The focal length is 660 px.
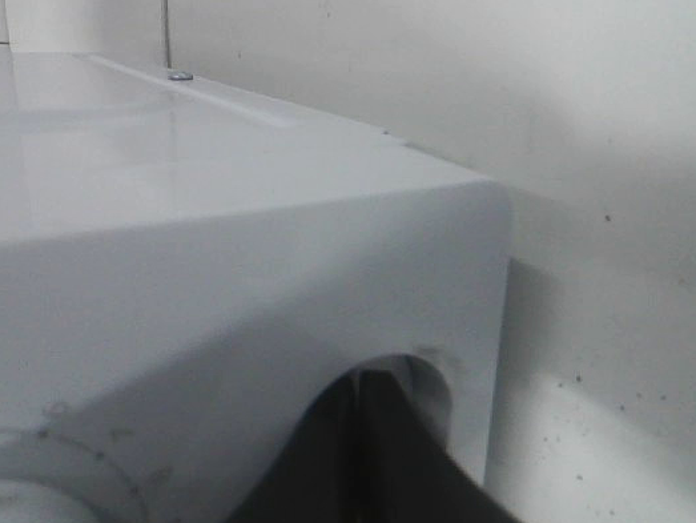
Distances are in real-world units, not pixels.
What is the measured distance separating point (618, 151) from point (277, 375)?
69 mm

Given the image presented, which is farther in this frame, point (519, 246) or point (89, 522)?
point (519, 246)

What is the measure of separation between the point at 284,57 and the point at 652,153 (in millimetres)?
144

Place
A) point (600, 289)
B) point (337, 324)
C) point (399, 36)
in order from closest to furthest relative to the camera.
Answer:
point (337, 324) → point (600, 289) → point (399, 36)

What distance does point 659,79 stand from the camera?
107 millimetres

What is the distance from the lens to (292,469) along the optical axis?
0.278 feet

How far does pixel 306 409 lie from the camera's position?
0.336 ft

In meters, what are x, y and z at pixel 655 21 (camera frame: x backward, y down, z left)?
(-0.107, -0.038, -0.049)

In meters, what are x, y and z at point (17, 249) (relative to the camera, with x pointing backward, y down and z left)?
(-0.074, -0.001, 0.037)

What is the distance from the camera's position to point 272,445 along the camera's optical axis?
100mm

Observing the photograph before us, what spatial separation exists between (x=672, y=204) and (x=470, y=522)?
64mm

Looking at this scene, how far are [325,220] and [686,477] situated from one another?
7.7 cm

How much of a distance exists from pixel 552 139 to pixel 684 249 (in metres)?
0.032

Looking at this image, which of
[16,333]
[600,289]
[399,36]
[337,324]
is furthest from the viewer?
[399,36]

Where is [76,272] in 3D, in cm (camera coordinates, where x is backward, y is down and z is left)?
(-7.8, 0.1, 3.2)

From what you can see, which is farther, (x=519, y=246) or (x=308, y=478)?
(x=519, y=246)

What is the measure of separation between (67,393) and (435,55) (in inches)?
4.42

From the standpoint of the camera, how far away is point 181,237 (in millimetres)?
85

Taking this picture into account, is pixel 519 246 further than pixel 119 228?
Yes

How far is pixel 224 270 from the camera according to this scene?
89mm

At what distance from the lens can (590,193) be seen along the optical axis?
121 millimetres

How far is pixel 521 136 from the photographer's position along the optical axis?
13.4cm

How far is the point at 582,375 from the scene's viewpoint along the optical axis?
0.428 feet
